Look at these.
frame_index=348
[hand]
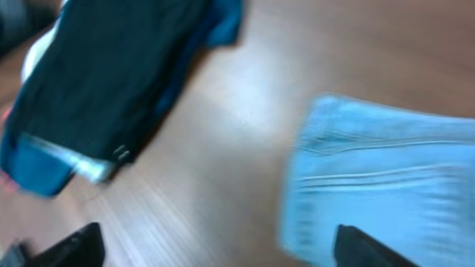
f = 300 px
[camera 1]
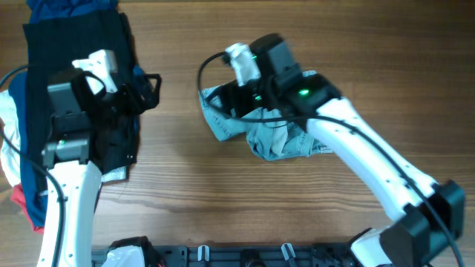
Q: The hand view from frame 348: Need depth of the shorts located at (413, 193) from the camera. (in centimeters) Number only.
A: 26.6
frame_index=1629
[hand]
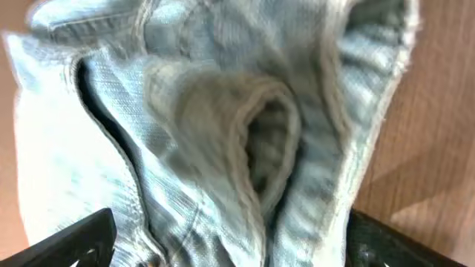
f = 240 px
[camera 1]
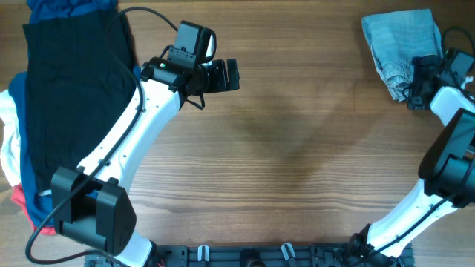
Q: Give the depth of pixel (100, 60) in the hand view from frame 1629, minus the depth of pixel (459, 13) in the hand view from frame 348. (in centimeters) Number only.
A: -19.0
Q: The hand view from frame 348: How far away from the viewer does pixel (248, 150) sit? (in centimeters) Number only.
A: 34.4
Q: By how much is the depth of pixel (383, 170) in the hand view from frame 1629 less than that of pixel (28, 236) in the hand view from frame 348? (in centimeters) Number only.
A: 36.9
